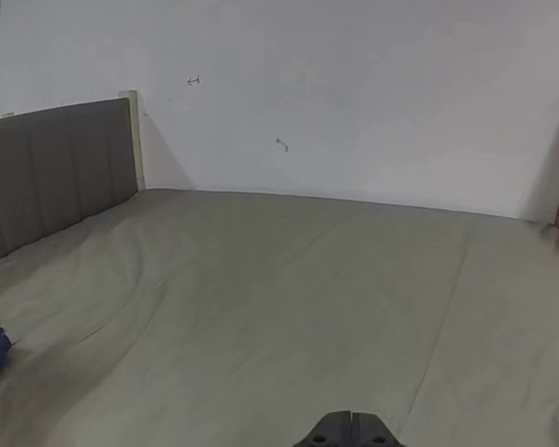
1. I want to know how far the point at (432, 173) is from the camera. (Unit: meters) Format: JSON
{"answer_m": 1.114}
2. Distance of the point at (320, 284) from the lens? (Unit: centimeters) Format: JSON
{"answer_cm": 67.6}
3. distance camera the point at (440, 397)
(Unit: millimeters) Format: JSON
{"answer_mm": 390}
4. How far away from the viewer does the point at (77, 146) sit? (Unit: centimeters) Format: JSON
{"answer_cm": 111.8}
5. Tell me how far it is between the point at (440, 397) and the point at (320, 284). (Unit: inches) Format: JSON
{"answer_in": 12.8}
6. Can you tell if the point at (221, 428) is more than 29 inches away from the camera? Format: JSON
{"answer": false}
